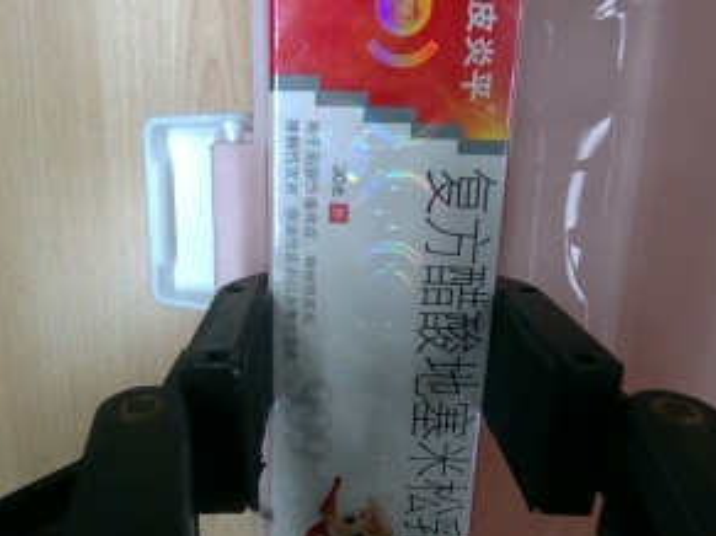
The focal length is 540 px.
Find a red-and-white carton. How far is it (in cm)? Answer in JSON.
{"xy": [387, 283], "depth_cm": 9.4}
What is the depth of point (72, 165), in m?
0.228
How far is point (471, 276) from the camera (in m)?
0.093
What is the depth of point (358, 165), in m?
0.090
